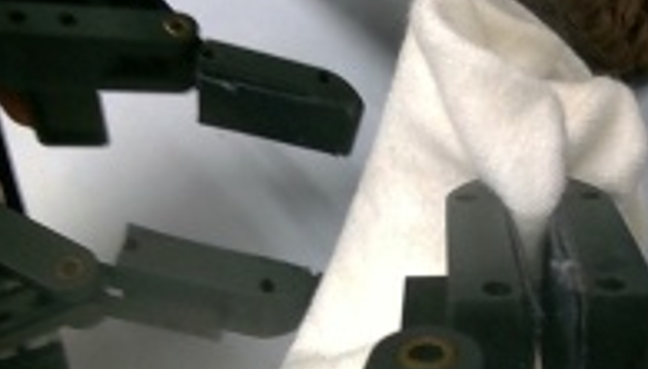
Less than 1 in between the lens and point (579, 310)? no
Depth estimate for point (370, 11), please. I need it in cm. 24.8 cm
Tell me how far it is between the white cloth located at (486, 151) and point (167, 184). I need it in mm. 210 mm
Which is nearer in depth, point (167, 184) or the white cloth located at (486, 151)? the white cloth located at (486, 151)
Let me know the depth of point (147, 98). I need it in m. 0.325 m
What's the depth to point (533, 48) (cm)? 9.6 cm
